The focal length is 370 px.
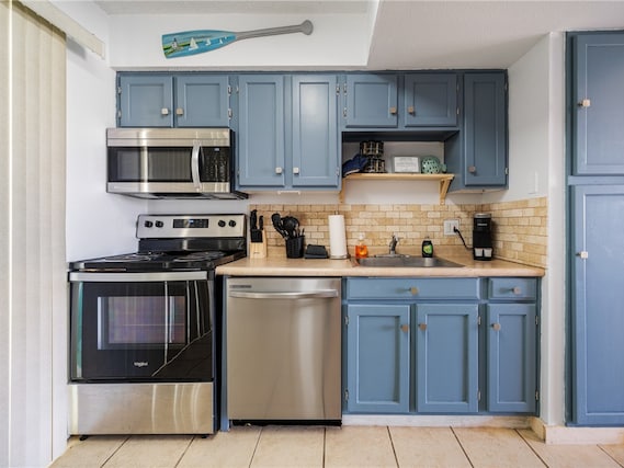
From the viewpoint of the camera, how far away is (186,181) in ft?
7.48

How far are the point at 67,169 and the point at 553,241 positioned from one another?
2570mm

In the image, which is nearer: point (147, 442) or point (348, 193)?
point (147, 442)

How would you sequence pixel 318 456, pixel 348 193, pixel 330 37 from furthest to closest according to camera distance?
pixel 348 193 > pixel 330 37 > pixel 318 456

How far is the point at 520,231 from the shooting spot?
2128 mm

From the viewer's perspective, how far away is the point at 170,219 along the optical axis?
103 inches

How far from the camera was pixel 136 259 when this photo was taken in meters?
2.11

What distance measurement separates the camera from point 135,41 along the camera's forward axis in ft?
7.57

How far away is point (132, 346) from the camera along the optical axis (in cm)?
196

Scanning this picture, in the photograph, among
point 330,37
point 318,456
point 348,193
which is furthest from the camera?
point 348,193

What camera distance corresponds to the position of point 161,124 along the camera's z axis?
2367 mm

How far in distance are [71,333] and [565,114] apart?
2.82 metres

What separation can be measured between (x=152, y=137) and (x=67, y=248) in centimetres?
80

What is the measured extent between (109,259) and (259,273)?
34.4 inches

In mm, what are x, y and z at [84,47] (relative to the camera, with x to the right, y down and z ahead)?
(-1249, -1028, 2063)

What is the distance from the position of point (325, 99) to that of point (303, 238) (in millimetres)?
938

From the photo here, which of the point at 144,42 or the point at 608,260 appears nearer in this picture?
the point at 608,260

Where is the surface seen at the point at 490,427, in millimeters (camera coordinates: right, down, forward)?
(999, 1084, 2009)

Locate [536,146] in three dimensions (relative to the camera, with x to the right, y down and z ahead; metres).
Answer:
(1.24, -0.48, 1.97)

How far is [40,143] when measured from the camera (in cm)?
175

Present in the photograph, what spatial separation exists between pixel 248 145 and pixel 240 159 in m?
0.10

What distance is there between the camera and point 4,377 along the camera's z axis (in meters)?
1.62

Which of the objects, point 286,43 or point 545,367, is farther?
point 286,43
